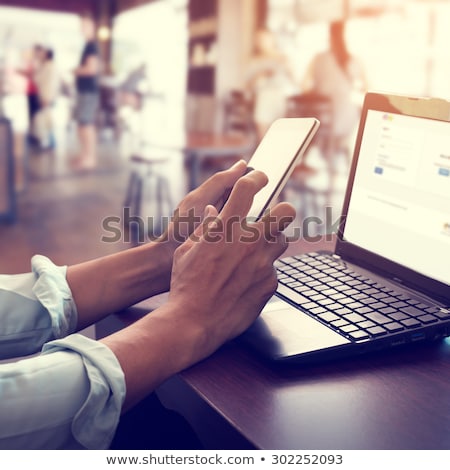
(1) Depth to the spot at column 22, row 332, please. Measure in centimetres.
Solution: 88.4 centimetres
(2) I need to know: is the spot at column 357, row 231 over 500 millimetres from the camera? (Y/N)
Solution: Y
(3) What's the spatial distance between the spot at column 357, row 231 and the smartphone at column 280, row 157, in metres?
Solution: 0.142 metres
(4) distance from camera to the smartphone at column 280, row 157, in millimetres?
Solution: 954 millimetres
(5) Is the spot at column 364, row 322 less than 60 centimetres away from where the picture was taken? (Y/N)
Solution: N
